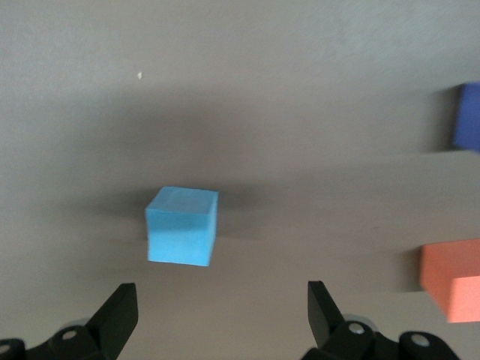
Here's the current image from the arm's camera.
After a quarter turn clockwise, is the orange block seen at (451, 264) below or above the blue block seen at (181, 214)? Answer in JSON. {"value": "below"}
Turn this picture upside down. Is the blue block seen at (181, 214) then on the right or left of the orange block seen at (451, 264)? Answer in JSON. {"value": "right"}
